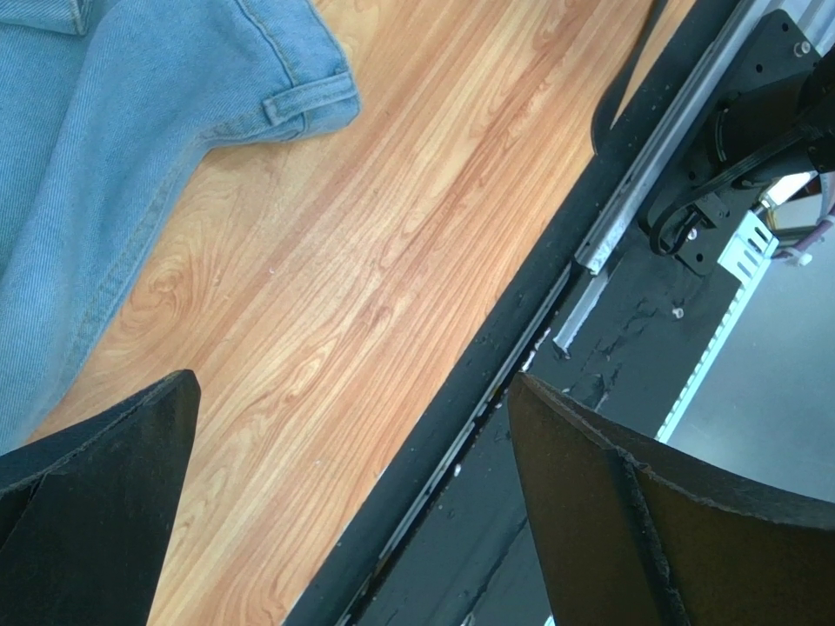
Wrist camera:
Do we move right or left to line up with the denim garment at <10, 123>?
left

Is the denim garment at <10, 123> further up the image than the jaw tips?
yes

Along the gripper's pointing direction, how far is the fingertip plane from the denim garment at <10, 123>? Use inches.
6.0

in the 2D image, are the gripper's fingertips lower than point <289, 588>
no

